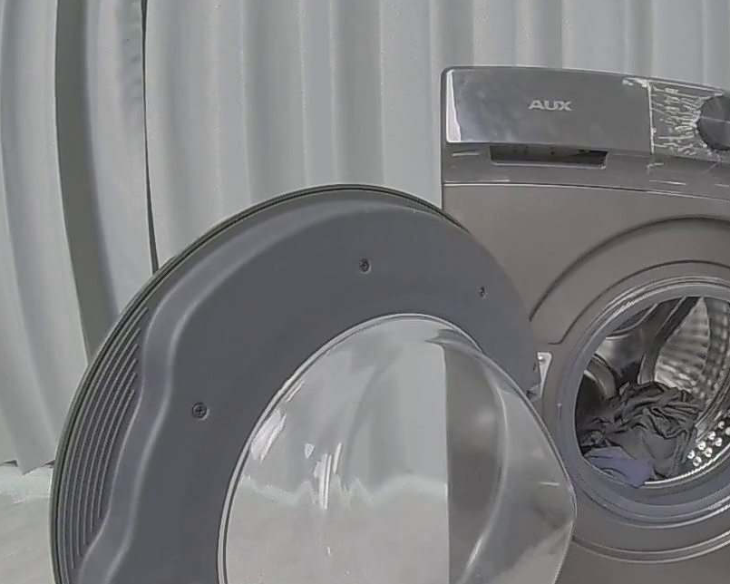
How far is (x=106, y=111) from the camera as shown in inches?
44.80

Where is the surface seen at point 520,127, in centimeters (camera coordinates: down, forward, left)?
(-17.4, 47.2, -15.1)

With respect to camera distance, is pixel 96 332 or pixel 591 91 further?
pixel 96 332

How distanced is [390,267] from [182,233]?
996mm

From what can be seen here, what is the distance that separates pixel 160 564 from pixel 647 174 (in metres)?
0.537

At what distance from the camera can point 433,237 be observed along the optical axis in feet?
1.102

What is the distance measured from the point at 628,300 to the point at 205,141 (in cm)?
101.2

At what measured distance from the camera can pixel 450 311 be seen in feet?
1.174

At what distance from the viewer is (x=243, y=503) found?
241mm

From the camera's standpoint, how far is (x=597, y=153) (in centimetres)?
46.3

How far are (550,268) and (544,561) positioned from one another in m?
0.307

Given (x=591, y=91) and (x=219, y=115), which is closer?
(x=591, y=91)

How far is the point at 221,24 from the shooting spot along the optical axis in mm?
1085

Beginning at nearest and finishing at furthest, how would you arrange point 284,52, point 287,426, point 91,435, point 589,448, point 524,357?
1. point 91,435
2. point 287,426
3. point 524,357
4. point 589,448
5. point 284,52

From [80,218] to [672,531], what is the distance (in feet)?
4.628

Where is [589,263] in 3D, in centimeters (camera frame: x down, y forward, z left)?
(-4.0, 48.8, -24.2)

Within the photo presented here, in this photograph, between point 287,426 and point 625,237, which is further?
point 625,237

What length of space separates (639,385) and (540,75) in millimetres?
510

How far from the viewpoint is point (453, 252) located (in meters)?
0.353

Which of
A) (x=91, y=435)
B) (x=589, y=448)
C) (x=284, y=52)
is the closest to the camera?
(x=91, y=435)

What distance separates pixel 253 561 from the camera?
0.237 m

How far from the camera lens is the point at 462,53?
101.3cm

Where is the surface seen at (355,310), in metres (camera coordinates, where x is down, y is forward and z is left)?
(0.011, 0.296, 0.006)
